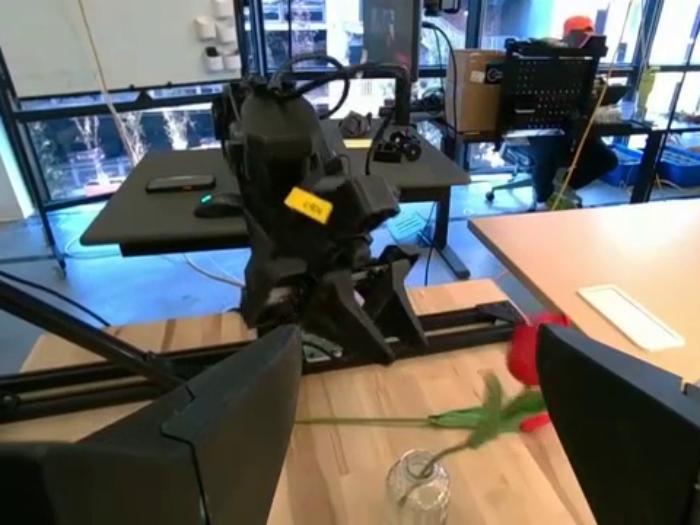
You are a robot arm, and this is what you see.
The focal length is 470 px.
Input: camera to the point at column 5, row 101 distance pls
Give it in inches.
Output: 96.9 in or so.
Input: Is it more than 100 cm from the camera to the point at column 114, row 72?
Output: Yes
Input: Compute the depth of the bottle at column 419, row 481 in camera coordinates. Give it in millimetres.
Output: Depth: 411 mm.
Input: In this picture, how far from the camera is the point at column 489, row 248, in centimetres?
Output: Looks like 105.9 cm.
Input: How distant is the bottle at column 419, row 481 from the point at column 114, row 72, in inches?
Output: Approximately 109.7 in.
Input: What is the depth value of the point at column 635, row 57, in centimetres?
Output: The depth is 372.3 cm.
